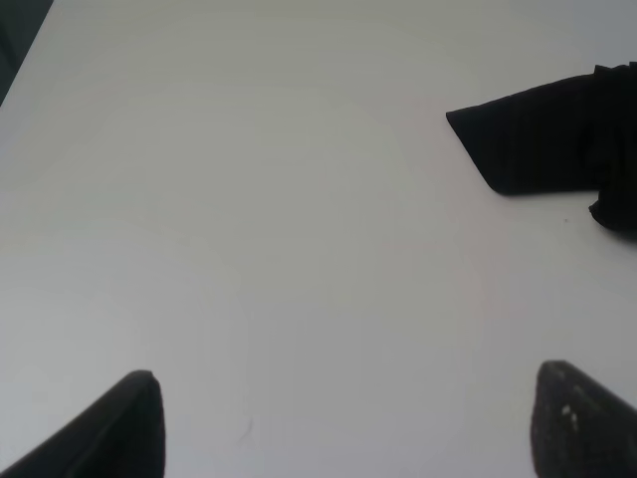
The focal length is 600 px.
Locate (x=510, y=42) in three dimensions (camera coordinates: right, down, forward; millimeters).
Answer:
(177, -178, 561)

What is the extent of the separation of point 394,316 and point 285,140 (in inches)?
6.72

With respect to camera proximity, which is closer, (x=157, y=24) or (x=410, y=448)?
(x=410, y=448)

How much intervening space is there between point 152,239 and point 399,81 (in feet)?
0.83

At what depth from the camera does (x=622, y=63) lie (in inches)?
21.79

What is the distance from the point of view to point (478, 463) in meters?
0.34

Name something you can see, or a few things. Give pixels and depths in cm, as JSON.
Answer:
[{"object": "clothes", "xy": [552, 144], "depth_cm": 47.9}]

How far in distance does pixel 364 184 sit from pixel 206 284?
142mm

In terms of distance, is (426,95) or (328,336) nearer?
(328,336)

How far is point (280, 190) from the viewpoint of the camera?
17.73 inches

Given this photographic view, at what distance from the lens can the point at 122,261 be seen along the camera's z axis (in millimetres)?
408

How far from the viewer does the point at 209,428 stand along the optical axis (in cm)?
34.7

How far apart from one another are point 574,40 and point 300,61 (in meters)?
0.26

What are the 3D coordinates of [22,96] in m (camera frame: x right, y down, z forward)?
(-0.237, -0.112, 0.491)

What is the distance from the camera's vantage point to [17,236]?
1.361 feet

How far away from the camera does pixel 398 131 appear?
49.1 centimetres

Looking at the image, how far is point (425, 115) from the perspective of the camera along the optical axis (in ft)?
1.65
